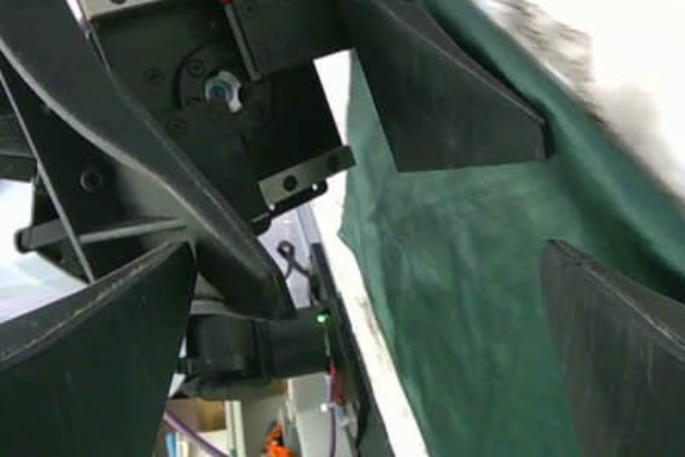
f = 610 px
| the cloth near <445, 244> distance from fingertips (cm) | 13 |
